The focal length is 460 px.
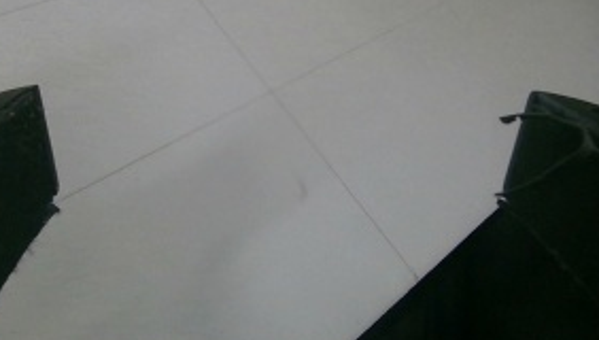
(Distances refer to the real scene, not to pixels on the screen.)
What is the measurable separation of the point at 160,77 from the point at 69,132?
4.8 cm

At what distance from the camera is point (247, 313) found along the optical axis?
0.572 feet

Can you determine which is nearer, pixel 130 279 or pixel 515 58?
pixel 130 279

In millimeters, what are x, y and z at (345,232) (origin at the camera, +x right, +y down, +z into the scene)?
(19, 27, 204)

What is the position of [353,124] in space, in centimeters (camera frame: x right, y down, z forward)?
(2.6, -2.3, 23.0)

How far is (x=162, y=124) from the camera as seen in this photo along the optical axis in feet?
0.637

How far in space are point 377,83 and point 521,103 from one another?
9.3 cm

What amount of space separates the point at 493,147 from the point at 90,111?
203mm

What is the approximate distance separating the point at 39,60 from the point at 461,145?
0.684 ft

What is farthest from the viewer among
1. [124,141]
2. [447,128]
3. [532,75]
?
[532,75]

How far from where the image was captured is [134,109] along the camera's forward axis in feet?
0.632

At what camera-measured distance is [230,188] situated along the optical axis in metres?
0.193

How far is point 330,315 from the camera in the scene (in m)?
0.186

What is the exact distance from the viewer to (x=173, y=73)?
20.7 centimetres

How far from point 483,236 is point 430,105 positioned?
0.237ft

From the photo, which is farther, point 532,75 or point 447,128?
point 532,75

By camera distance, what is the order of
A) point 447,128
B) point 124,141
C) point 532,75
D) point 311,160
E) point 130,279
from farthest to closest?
point 532,75, point 447,128, point 311,160, point 124,141, point 130,279

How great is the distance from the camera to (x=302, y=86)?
0.229 metres

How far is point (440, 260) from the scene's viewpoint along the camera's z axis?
0.215m

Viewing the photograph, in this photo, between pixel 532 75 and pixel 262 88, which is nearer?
pixel 262 88

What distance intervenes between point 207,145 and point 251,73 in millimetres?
47

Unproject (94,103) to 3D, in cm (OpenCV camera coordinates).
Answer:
(-8.7, -2.8, 18.7)

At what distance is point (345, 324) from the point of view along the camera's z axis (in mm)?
186
